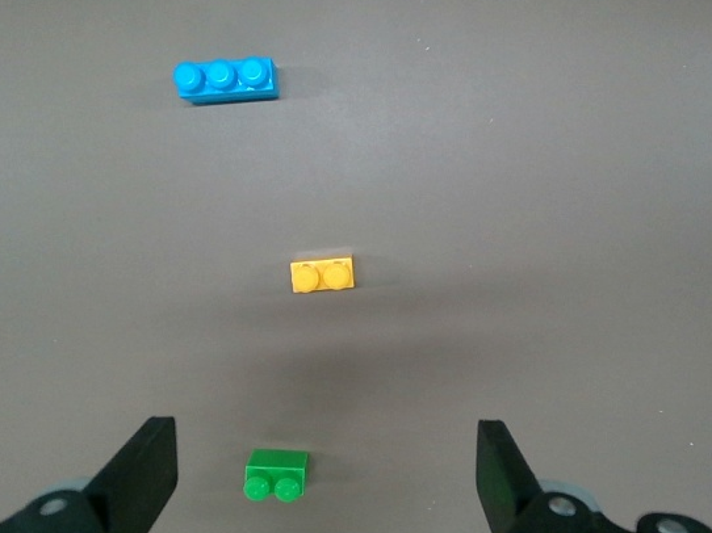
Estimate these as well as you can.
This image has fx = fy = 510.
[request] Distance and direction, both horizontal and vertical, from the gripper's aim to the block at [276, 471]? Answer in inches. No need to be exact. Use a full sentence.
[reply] The sideways and vertical offset from the gripper's axis to the block at [276, 471] is 3 inches left and 9 inches down.
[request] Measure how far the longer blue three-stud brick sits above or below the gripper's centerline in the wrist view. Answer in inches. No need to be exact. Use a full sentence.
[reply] The TCP, moving up or down in the tool frame to center on the longer blue three-stud brick, needs to go 7 inches up.
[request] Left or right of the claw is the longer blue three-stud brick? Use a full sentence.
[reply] To bring the tool in line with the longer blue three-stud brick, nudge it left.
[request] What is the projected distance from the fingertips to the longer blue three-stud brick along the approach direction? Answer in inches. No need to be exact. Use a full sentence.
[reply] The along-axis distance from the fingertips to the longer blue three-stud brick works out to 13 inches.
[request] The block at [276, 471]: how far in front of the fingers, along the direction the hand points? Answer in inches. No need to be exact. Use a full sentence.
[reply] The remaining forward travel before the fingers are even with the block at [276, 471] is 14 inches.
